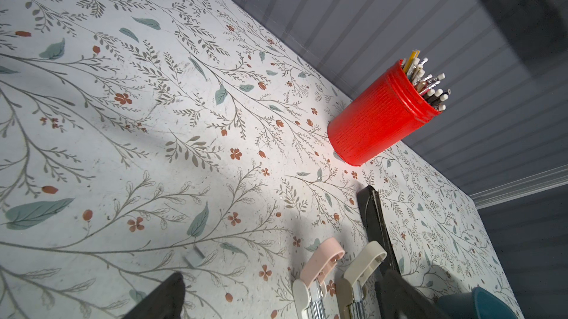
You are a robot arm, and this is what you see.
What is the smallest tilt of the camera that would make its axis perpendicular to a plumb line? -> 44 deg.
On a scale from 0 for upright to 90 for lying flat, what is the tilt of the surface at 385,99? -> 4 deg.
